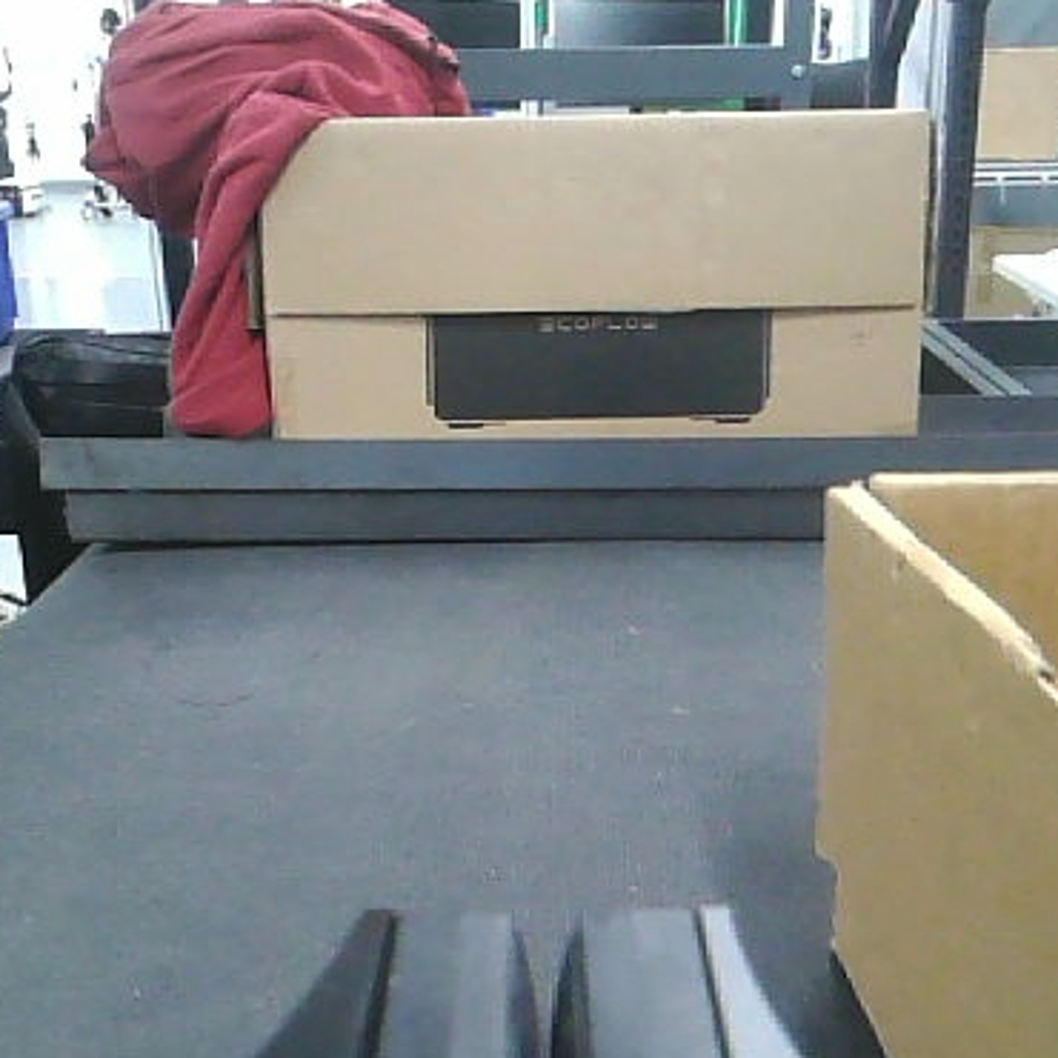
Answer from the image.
The carton at pixel (581, 273): how wide in centimetres? 20.7 cm.
how long the carton at pixel (581, 273) is in centimetres? 44.4 cm.
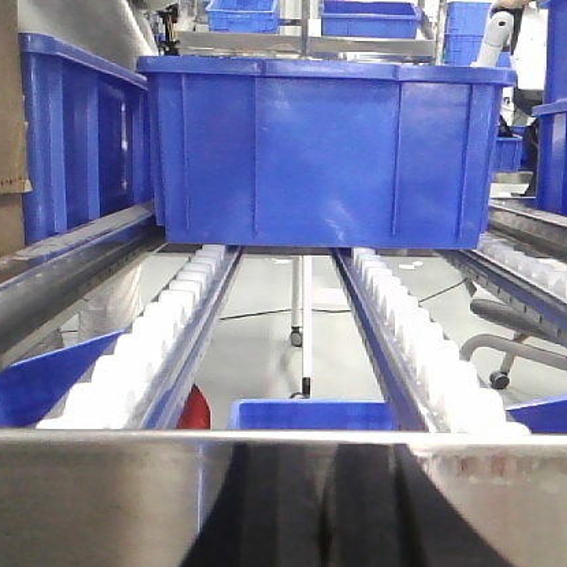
The blue bin at pixel (297, 150): how wide in centimetres? 17.7 cm.
how long the blue bin at pixel (297, 150) is in centimetres? 33.6 cm.
